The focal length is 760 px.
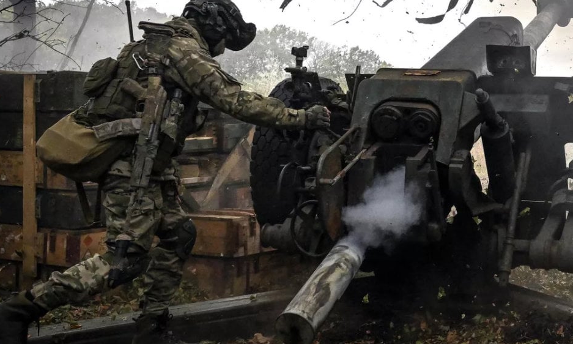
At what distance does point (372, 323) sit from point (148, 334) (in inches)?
52.1

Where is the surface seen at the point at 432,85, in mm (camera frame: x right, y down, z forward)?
(829, -493, 4329)

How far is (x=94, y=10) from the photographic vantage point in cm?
1959

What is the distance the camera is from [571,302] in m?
4.61

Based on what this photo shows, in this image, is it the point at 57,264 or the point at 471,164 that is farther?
the point at 57,264

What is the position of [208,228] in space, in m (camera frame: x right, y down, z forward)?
(-0.59, 0.43, 5.80)

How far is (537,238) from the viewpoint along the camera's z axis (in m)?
4.39

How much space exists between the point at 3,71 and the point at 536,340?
462cm

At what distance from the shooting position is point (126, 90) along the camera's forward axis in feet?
13.4

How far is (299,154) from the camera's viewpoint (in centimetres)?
508

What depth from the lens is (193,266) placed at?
5.92 meters

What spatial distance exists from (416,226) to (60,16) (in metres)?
14.6

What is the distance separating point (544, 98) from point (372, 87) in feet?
3.74

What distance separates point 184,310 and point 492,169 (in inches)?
82.9

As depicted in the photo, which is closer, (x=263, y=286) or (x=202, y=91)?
(x=202, y=91)

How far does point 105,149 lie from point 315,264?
2.41 metres

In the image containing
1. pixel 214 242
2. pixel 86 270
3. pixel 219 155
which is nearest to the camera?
pixel 86 270

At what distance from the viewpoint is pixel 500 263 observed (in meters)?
4.29

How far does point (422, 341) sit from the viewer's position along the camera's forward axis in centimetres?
440

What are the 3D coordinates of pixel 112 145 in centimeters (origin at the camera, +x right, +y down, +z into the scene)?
(-92, -14, 405)

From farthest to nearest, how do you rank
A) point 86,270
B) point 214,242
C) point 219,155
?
point 219,155, point 214,242, point 86,270

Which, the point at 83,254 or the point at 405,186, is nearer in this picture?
the point at 405,186

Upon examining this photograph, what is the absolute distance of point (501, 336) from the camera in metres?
4.29
